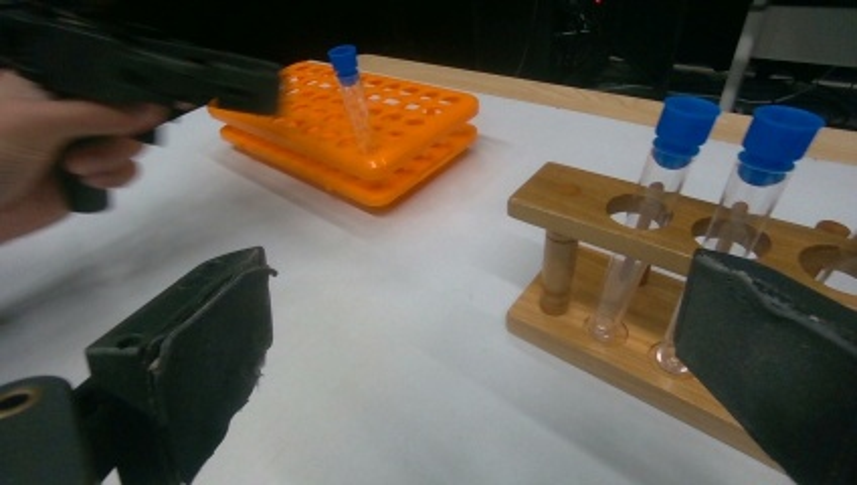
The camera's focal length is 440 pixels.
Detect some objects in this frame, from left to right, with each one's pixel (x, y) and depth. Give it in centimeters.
1. test tube with blue cap: [342, 57], 25.5 cm
2. wooden test tube rack: [575, 207], 16.7 cm
3. test tube with blue cap: [686, 122], 13.2 cm
4. test tube with blue cap: [777, 138], 12.1 cm

